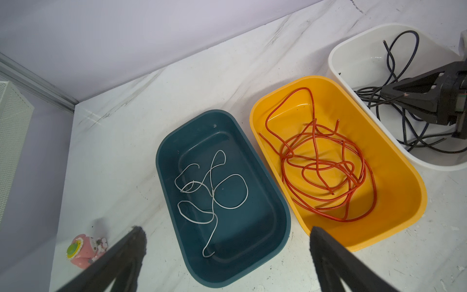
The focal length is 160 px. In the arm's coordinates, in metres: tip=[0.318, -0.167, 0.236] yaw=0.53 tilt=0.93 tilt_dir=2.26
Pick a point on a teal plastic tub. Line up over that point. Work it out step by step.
Teal plastic tub: at (250, 236)
Going straight down, the gripper lands at: (254, 231)
Gap right in the image ≈ -0.006 m
Gap up in the image ≈ -0.007 m
Image right, in the arm's axes = (cos(yaw), sin(yaw)) = (cos(0.53), sin(0.53)) = (0.863, 0.506)
Image up, in the arm's axes = (-sin(yaw), cos(yaw)) = (-0.506, 0.863)
Move = gap right × image right + gap up × image up = -0.006 × (0.863, 0.506) + (-0.007) × (-0.506, 0.863) = (-0.002, -0.009) m
Goal = tip + move = (0.318, -0.167) + (-0.002, -0.009) = (0.316, -0.176) m
Distance to move = √((-0.002)² + (-0.009)²) = 0.009 m
Lined up before the move (within 0.02 m)? 0.009 < 0.02, so yes
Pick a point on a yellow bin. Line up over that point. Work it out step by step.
Yellow bin: at (401, 201)
Going straight down, the gripper lands at: (254, 231)
Gap right in the image ≈ 0.206 m
Gap up in the image ≈ 0.035 m
Image right, in the arm's axes = (cos(yaw), sin(yaw)) = (cos(0.53), sin(0.53)) = (0.863, 0.506)
Image up, in the arm's axes = (-sin(yaw), cos(yaw)) = (-0.506, 0.863)
Move = gap right × image right + gap up × image up = 0.206 × (0.863, 0.506) + 0.035 × (-0.506, 0.863) = (0.160, 0.134) m
Goal = tip + move = (0.318, -0.167) + (0.160, 0.134) = (0.478, -0.033) m
Distance to move = √(0.160² + 0.134²) = 0.209 m
Lined up before the move (within 0.02 m)? 0.209 ≥ 0.02, so no
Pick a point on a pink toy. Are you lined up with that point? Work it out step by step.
Pink toy: at (86, 248)
Going straight down, the gripper lands at: (254, 231)
Gap right in the image ≈ -0.294 m
Gap up in the image ≈ -0.023 m
Image right, in the arm's axes = (cos(yaw), sin(yaw)) = (cos(0.53), sin(0.53)) = (0.863, 0.506)
Image up, in the arm's axes = (-sin(yaw), cos(yaw)) = (-0.506, 0.863)
Move = gap right × image right + gap up × image up = -0.294 × (0.863, 0.506) + (-0.023) × (-0.506, 0.863) = (-0.242, -0.169) m
Goal = tip + move = (0.318, -0.167) + (-0.242, -0.169) = (0.076, -0.336) m
Distance to move = √((-0.242)² + (-0.169)²) = 0.295 m
Lined up (within 0.02 m)? 0.295 ≥ 0.02, so no
